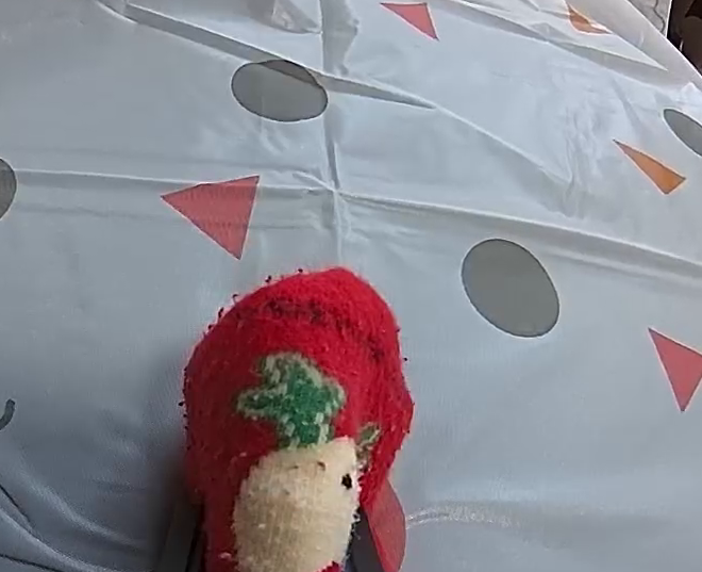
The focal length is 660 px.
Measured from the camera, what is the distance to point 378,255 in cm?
17.6

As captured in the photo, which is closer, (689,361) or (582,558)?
(582,558)

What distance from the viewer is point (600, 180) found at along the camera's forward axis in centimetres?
23.1

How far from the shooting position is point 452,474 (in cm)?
14.3

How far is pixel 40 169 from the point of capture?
0.162 m

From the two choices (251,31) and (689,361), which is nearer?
(689,361)

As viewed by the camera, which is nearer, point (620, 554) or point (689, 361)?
point (620, 554)

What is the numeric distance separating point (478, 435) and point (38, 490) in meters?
0.100

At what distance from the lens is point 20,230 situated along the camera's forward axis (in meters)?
0.150

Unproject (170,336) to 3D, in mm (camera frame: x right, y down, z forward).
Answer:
(-41, 11, 144)

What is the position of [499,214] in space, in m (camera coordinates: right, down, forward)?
(0.046, -0.023, 0.200)

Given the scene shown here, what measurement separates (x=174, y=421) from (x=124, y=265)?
0.141 feet

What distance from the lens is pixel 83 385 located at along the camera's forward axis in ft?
0.431

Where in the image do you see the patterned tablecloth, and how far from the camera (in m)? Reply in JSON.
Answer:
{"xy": [71, 120], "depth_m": 0.176}

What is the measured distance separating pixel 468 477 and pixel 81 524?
8.5cm

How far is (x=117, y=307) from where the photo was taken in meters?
0.145

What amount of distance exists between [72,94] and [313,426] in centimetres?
14.3

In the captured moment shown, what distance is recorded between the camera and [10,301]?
138mm
